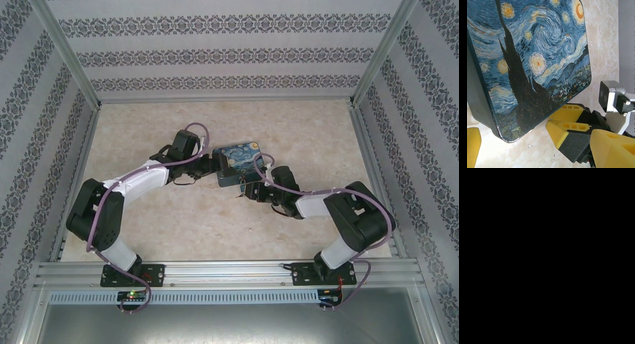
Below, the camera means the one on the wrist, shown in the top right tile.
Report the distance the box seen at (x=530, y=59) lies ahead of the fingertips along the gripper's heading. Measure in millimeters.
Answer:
62 mm or so.
